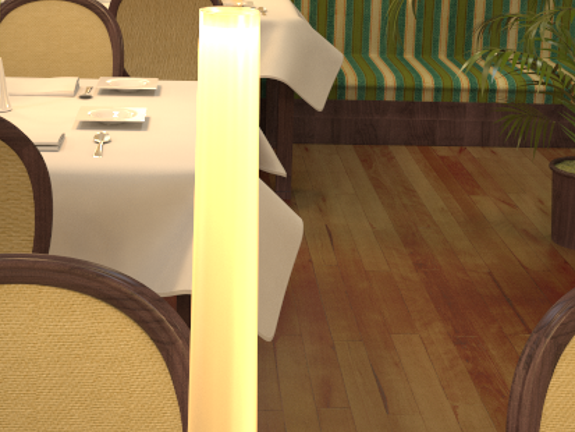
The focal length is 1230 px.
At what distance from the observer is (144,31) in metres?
4.60

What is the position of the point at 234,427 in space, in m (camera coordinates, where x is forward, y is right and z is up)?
(0.35, -0.01, -0.06)

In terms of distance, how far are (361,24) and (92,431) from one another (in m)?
5.46

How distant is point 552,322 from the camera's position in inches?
55.3

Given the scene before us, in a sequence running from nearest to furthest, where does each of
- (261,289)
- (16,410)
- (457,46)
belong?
(16,410) < (261,289) < (457,46)

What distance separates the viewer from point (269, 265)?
2.65 m

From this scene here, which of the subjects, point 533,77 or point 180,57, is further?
point 533,77

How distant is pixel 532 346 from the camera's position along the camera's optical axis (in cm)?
141

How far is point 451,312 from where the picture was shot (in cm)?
394

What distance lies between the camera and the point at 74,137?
281 centimetres

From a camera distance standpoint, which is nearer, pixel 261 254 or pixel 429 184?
pixel 261 254

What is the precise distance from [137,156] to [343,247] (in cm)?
199

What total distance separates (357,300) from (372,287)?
0.14 metres

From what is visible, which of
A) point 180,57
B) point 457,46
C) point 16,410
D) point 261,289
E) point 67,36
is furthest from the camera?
point 457,46

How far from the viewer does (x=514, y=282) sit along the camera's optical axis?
424 cm

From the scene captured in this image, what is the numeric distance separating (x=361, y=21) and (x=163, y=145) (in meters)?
4.03

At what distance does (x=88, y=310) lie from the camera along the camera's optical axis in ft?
4.53

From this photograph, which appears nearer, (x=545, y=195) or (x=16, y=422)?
(x=16, y=422)

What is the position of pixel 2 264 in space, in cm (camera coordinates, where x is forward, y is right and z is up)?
(136, -31, -5)

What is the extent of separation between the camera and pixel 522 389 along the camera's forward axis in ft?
4.59

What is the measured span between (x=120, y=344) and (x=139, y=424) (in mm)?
90

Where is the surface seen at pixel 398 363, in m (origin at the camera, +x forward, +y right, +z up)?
(3.54, 0.32, -0.42)

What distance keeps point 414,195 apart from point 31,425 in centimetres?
402
